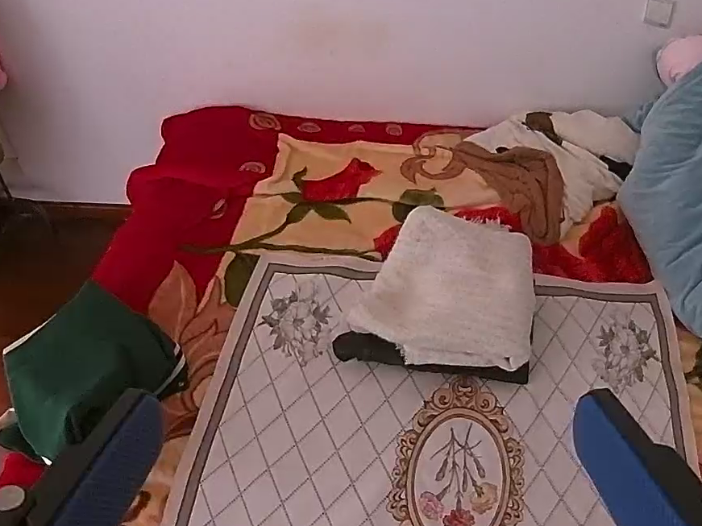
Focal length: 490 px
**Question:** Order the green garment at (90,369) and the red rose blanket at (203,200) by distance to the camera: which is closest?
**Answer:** Going with the green garment.

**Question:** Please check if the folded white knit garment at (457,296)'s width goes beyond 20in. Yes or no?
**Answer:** no

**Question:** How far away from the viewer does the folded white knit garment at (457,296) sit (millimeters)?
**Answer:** I'd estimate 749mm.

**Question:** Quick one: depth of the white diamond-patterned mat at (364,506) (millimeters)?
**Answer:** Its depth is about 645mm.

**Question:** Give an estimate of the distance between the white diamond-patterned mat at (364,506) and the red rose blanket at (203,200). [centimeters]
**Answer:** It comes to 77.0cm.

